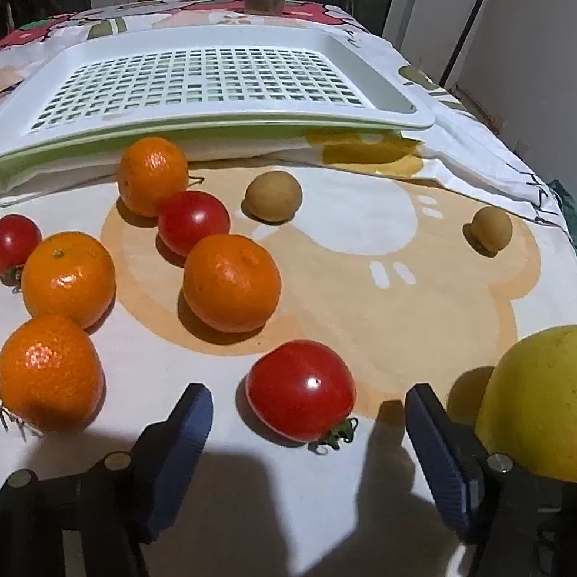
Set the gripper width for the red tomato: how wide is it in centimeters?

About 3.2 centimeters.

Based on this photo, what's the distance between the pear near (572, 402) and the white perforated tray near (372, 84) in centimeters?

My estimate is 27.9 centimeters.

